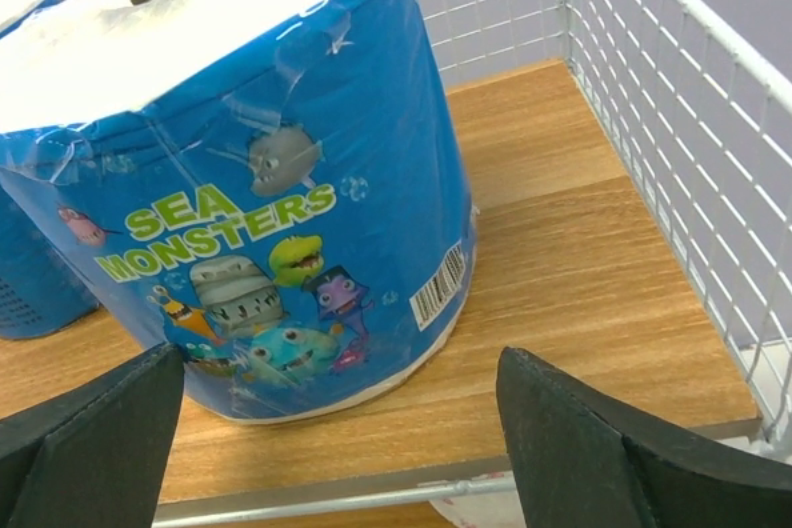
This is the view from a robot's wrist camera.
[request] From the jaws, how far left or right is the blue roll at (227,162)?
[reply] Around 1.9 cm to the left.
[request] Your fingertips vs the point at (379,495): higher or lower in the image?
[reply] The fingertips are higher in the image.
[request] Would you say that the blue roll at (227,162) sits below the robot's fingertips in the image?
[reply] No.
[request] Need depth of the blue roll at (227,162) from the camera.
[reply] It's 10.5 cm away.
